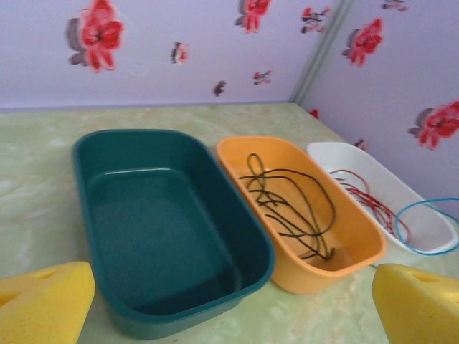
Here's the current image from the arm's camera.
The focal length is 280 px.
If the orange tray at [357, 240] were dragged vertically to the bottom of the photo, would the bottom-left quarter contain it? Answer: No.
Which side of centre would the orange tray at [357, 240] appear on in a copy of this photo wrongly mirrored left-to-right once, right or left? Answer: Left.
